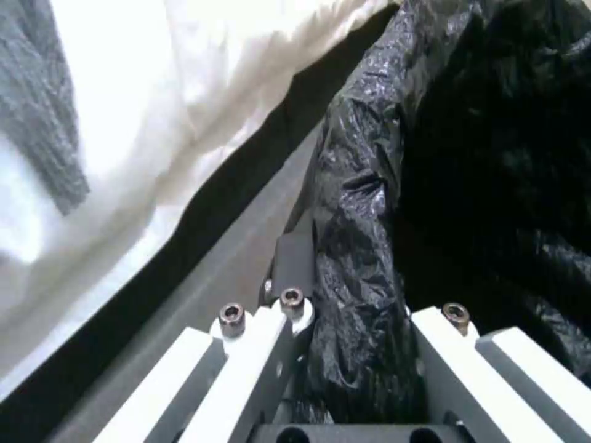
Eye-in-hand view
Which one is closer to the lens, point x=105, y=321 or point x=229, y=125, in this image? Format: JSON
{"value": "point x=105, y=321"}

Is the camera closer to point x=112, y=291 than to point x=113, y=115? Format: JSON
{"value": false}

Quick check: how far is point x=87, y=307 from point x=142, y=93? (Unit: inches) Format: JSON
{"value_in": 4.8}

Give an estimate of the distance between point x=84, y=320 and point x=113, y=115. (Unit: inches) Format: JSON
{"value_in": 4.5}

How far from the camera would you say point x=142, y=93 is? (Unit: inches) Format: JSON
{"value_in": 8.7}

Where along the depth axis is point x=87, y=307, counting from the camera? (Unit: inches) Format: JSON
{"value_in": 8.5}

